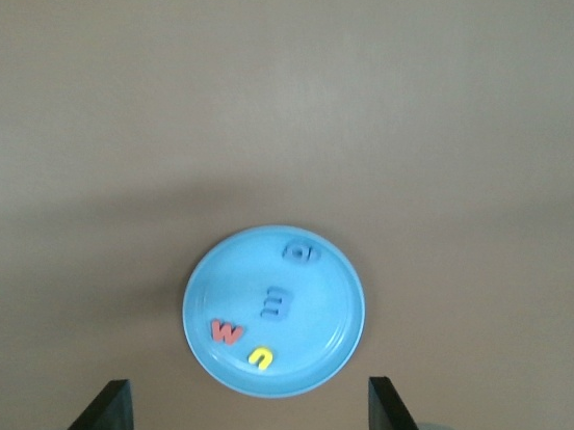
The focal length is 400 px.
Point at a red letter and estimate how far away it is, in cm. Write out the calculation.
Location: (224, 331)
Opposite edges: (212, 328), (239, 337)
Size in the image = √((239 - 212)² + (337 - 328)²) = 28 px
True size ≈ 3.2 cm
Depth = focal length × true size / size in the image = 400 × 3.2 / 28 = 45.7 cm
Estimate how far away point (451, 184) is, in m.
0.438
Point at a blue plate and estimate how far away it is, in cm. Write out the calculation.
Location: (274, 305)
Opposite edges: (183, 311), (364, 311)
Size in the image = 364 - 183 = 181 px
True size ≈ 19.7 cm
Depth = focal length × true size / size in the image = 400 × 19.7 / 181 = 43.5 cm
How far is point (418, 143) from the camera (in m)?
0.427
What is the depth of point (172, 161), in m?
0.418
